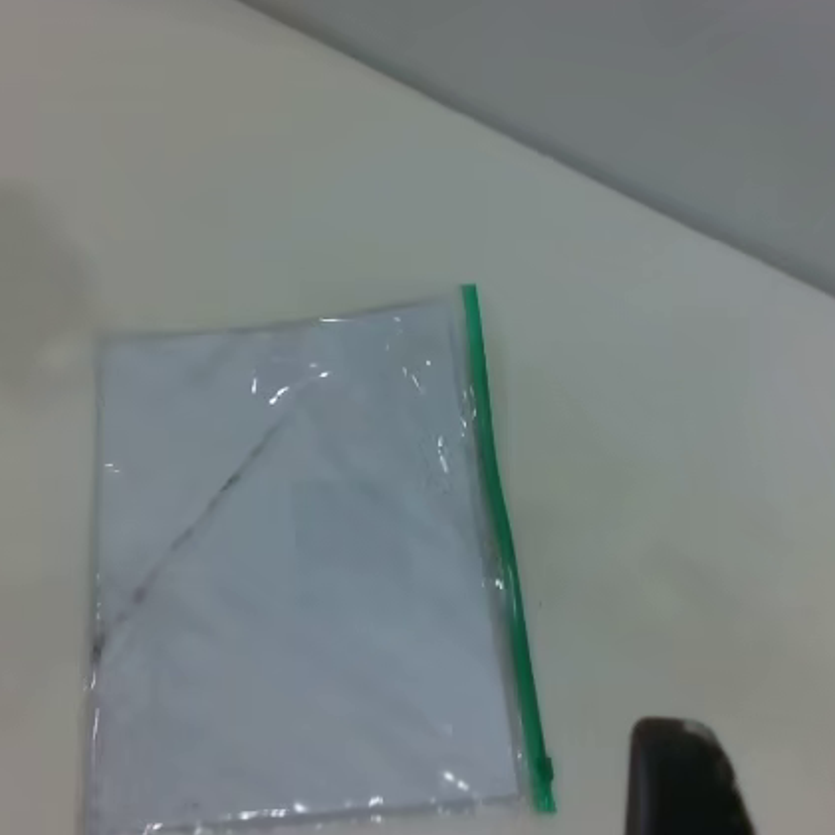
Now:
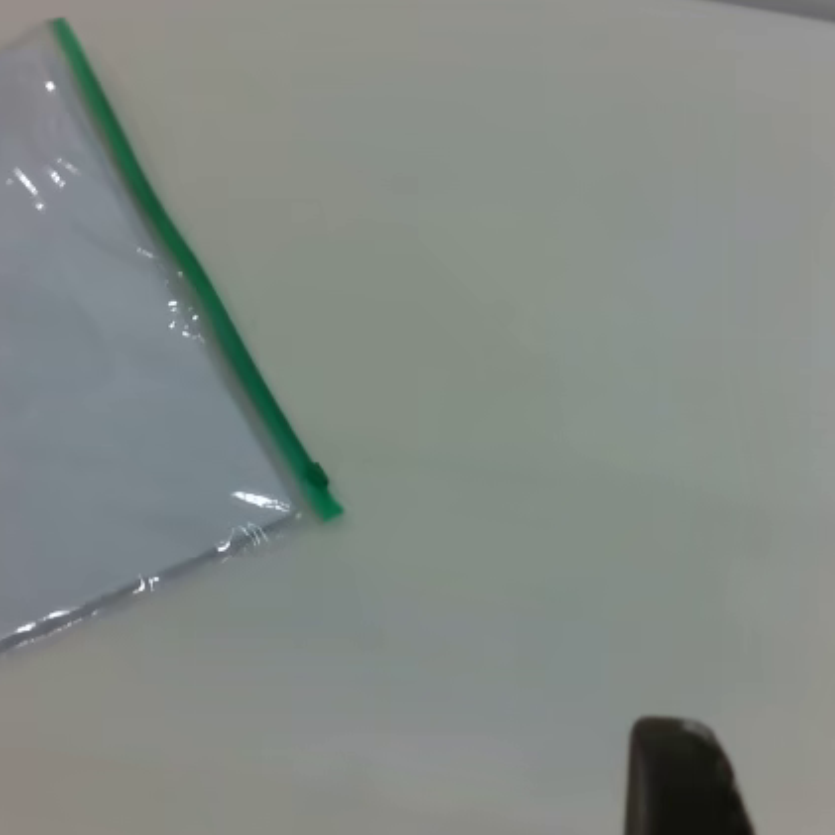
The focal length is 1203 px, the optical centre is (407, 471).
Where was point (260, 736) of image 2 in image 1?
out of view
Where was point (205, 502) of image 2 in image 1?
[446, 758]
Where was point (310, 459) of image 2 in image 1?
[545, 751]
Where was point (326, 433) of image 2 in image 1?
[564, 732]
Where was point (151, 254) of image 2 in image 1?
[476, 516]
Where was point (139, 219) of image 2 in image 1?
[477, 481]
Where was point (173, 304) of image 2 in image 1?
[479, 568]
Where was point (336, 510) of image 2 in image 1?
[551, 808]
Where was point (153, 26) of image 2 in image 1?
[546, 304]
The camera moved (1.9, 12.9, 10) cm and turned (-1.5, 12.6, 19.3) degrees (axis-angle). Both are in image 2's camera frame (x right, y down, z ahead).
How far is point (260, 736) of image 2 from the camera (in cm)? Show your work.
In image 1: out of view, so can't triangulate
Depth by eye ≈ 48.0 cm
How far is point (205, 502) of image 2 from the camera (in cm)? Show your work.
In image 1: (446, 758)
Lens distortion: small
Corrected for the turn = (446, 758) rotated by (1.5, -12.6, -19.3) degrees = (273, 743)
Shift in y = 743 − 502 = 241 px
Pixels from centre = 743 − 471 = 272 px
Depth = (focal length × move down − pixels from centre × move ahead) / shift = (1203 × 12.9 − 272 × 10) / 241 = (15518.7 − 2720) / 241 = 12798.7 / 241 = 53.1 cm
